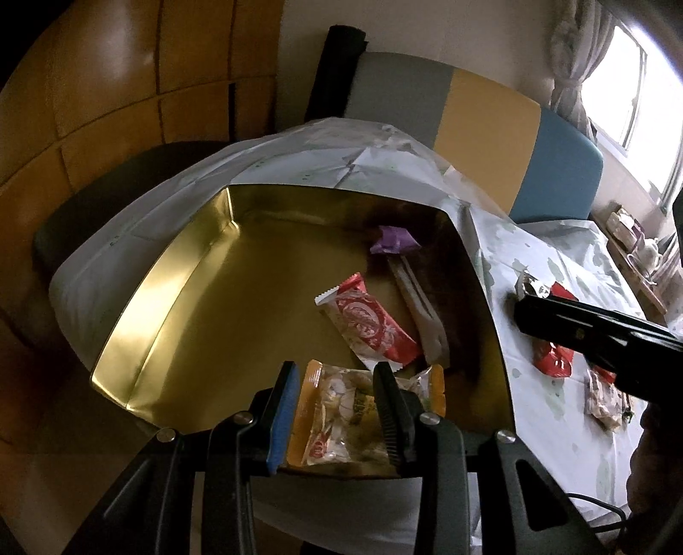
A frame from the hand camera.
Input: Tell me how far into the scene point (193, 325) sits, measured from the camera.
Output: Its depth is about 8.3 inches.
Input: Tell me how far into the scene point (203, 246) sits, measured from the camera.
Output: Its depth is about 10.4 inches.
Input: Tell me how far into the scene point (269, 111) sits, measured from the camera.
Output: Its depth is about 43.9 inches.
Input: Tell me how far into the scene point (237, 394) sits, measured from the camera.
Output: Its depth is about 7.0 inches.
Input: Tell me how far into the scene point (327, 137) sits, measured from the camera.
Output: Its depth is about 24.8 inches.
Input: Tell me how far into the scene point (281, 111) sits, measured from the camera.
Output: Its depth is about 45.6 inches.
